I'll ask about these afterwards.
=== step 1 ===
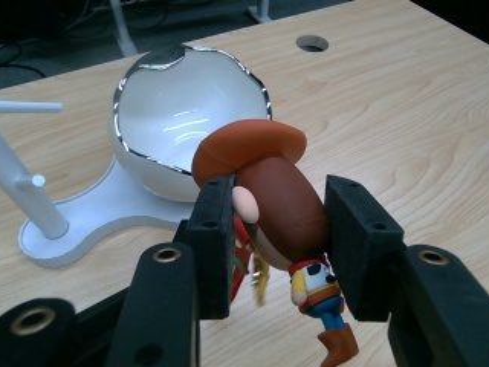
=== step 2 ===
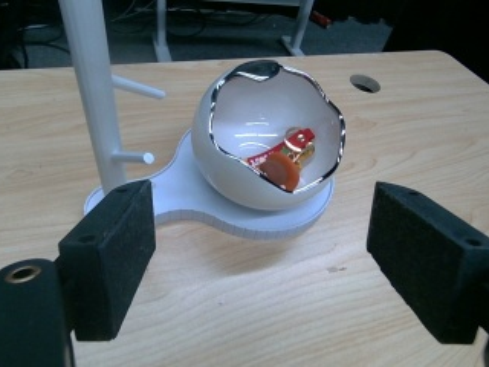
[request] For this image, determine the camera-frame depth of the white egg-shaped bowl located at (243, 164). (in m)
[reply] Maybe 0.243m.
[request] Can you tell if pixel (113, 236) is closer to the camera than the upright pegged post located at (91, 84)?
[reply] yep
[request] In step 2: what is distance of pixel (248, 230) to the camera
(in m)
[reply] Maybe 0.299m.
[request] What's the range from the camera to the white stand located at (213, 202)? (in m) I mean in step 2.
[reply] Somewhere near 0.309m.
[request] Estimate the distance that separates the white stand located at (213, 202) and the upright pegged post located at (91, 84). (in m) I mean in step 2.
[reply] Approximately 0.155m.
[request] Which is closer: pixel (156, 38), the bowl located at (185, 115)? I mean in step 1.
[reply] Closer: the bowl located at (185, 115)
